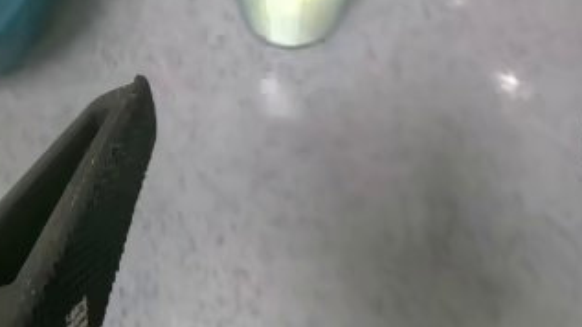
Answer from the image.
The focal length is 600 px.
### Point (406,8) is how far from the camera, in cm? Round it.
40 cm or so.

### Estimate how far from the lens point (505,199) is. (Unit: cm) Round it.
36 cm.

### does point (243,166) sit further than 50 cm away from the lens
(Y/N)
N

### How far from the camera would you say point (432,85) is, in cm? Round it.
Roughly 39 cm.

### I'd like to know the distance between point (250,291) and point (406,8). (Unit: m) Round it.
I'd say 0.21 m.

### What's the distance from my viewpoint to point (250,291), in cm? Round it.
Around 35 cm.

